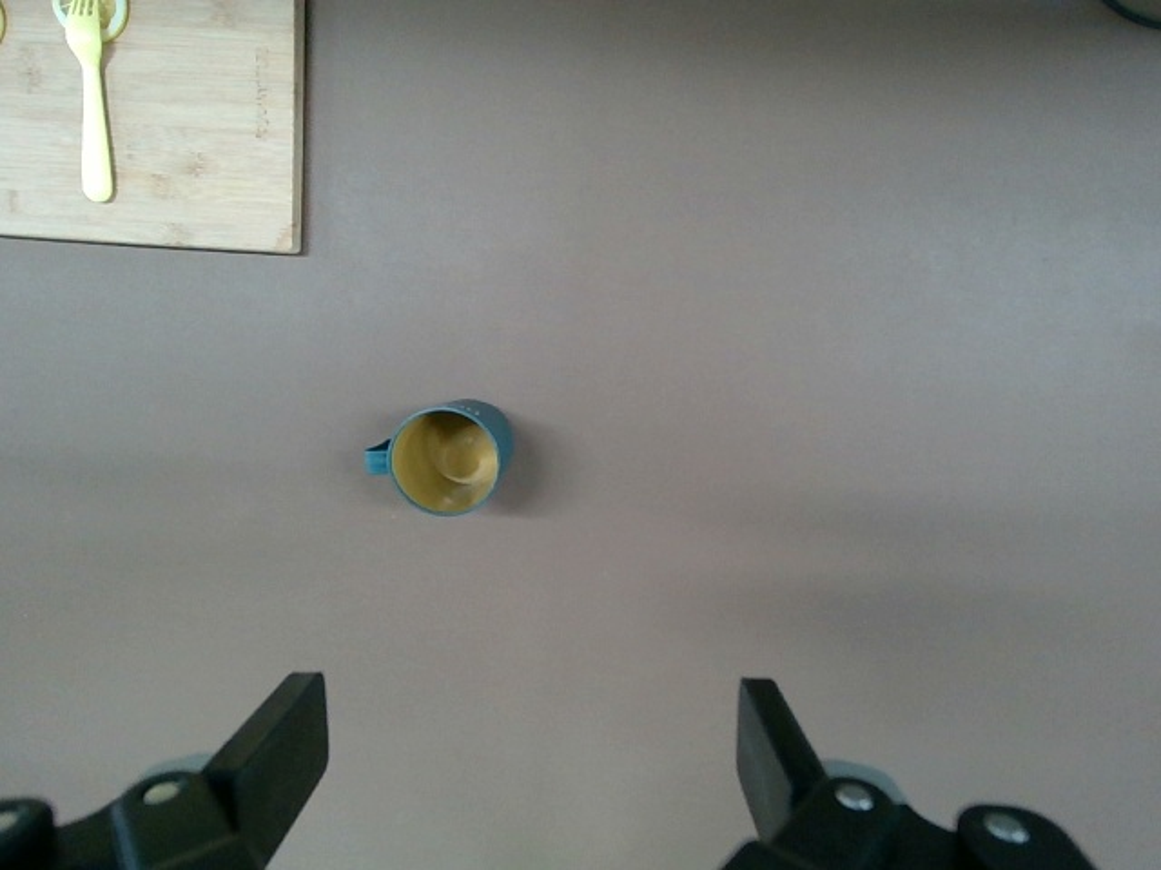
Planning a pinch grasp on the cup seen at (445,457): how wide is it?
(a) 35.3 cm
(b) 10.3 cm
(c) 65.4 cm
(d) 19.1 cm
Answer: b
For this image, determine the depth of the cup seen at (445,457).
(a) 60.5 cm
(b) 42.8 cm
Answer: a
